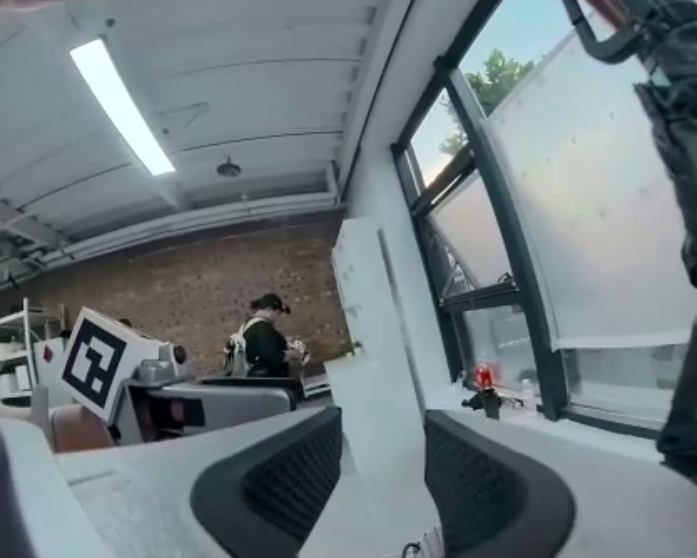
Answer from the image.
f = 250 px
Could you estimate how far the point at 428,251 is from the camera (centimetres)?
191.0 cm.
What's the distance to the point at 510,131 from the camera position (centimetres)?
98.5 cm.
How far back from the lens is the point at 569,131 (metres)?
0.696 m.
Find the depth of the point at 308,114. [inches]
78.1 in.
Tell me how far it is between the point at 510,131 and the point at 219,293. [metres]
2.994 m.
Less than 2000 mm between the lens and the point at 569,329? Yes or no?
Yes.
